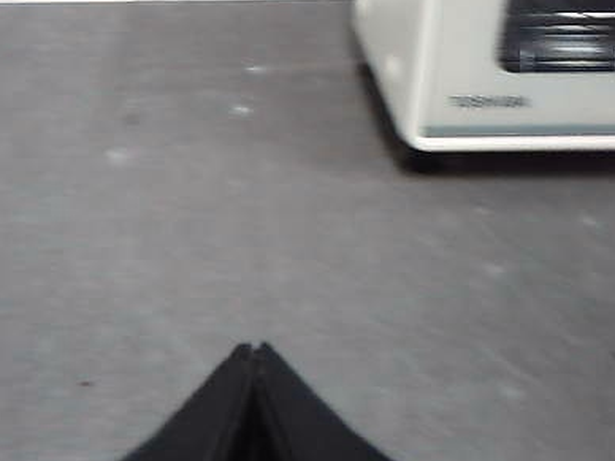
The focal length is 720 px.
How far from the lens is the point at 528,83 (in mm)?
389

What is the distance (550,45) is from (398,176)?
0.107 m

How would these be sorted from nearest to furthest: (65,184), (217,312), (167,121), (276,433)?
(276,433), (217,312), (65,184), (167,121)

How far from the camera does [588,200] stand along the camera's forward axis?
16.39 inches

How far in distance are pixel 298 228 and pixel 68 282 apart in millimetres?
120

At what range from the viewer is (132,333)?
12.00 inches

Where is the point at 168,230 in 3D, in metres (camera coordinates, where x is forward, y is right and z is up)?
(0.371, -0.072, 0.000)

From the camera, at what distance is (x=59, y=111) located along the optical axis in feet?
1.591

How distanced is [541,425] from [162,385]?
0.473 feet

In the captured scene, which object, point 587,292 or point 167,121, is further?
point 167,121

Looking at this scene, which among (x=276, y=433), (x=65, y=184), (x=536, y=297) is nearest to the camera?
(x=276, y=433)

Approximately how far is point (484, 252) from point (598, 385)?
0.092 meters

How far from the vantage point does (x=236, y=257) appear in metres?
0.356

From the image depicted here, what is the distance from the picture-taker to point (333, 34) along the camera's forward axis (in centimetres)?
63.6

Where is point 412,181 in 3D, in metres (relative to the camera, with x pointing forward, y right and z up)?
(0.426, 0.061, 0.029)

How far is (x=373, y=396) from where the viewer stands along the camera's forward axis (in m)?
0.284

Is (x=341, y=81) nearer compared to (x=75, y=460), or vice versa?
(x=75, y=460)

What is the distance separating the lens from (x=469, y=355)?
1.006ft

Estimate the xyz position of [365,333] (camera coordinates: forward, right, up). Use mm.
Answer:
(313, 25, -44)

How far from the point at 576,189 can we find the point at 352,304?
174 mm

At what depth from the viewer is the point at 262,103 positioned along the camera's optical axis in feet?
1.671

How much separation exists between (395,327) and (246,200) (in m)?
0.125

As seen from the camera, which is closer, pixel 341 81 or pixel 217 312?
pixel 217 312
